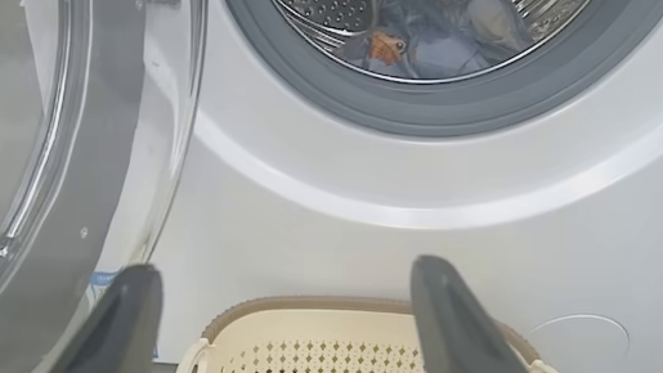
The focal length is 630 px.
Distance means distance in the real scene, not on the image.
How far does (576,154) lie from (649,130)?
5.5cm

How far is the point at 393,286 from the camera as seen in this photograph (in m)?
0.558

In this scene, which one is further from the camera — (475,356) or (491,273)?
(491,273)

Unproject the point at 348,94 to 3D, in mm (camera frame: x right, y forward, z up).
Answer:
(13, 477, 70)

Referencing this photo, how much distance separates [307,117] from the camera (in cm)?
48.5

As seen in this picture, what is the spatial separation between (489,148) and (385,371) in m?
0.231

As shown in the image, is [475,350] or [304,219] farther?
[304,219]

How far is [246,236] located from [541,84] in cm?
26.1

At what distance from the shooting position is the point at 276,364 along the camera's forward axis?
573 millimetres

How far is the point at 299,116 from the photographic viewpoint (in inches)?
19.10

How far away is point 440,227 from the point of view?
521mm

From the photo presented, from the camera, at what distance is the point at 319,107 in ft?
1.576

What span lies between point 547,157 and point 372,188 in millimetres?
139

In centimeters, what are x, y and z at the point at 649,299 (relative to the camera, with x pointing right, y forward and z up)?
(27.6, 56.0, -9.8)

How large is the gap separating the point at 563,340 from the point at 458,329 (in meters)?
0.562

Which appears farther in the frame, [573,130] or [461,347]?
[573,130]

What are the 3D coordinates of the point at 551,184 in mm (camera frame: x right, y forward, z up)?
(176, 511, 1)

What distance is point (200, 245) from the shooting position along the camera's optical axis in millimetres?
536

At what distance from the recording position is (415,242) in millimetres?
529

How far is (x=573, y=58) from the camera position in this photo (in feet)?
1.496

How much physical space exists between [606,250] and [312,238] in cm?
24.3
